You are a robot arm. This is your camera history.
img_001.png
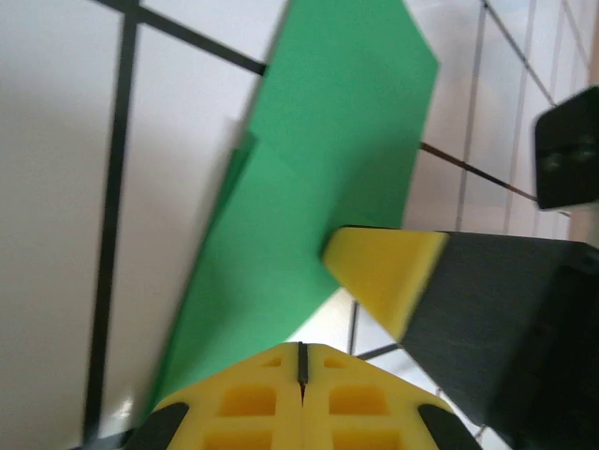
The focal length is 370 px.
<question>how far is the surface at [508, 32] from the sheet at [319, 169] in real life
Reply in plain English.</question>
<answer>I get 22.6 cm.</answer>
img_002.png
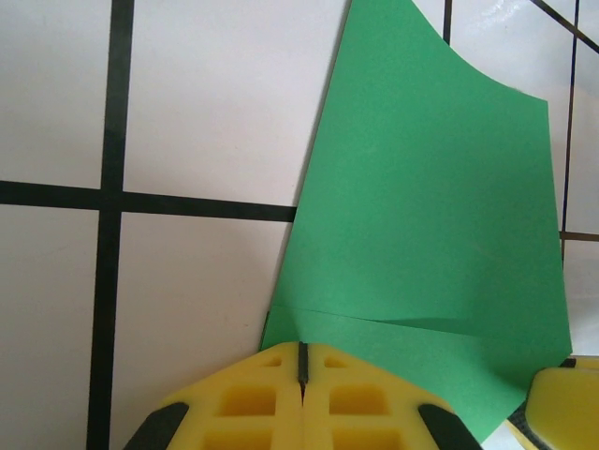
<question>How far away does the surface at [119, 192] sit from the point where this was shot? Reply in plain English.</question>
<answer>Roughly 7.2 cm.</answer>
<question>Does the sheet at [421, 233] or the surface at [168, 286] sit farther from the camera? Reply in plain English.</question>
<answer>Looks like the sheet at [421, 233].</answer>
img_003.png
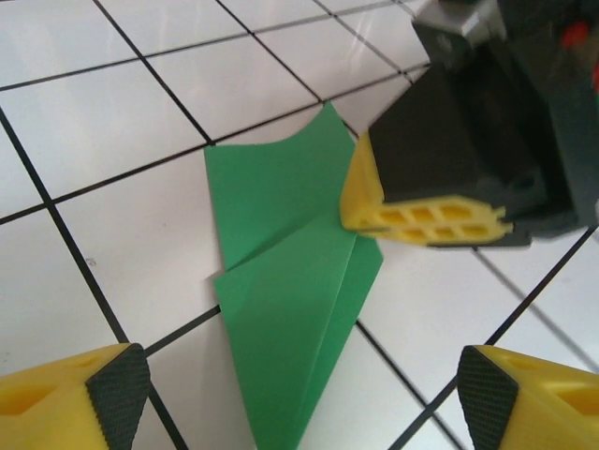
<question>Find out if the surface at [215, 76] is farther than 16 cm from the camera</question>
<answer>Yes.</answer>
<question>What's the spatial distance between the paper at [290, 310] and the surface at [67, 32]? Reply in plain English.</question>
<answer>Somewhere around 27.0 cm.</answer>
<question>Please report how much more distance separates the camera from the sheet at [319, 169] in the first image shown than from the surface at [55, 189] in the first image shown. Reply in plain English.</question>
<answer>5.3 cm, approximately.</answer>
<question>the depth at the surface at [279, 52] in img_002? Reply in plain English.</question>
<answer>9.1 cm from the camera.</answer>
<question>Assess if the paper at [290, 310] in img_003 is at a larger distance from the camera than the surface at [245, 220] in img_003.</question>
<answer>No.</answer>
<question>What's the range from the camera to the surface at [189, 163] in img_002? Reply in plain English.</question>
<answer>8.0 cm or so.</answer>
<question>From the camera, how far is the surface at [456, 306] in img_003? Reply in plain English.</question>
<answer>It's 21.5 cm away.</answer>
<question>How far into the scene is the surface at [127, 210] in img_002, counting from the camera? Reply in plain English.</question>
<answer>7.3 cm or so.</answer>
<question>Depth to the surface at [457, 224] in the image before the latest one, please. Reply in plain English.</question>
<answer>The surface at [457, 224] in the image before the latest one sits about 13.2 cm away.</answer>
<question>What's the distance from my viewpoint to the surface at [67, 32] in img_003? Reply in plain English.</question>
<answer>It's 27.7 cm away.</answer>
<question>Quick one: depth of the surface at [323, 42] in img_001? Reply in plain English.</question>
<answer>Roughly 12.4 cm.</answer>
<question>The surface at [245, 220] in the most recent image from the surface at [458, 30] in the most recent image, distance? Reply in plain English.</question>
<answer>Best guess: 14.1 cm.</answer>
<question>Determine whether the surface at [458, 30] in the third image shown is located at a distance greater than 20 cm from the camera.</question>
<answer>No.</answer>
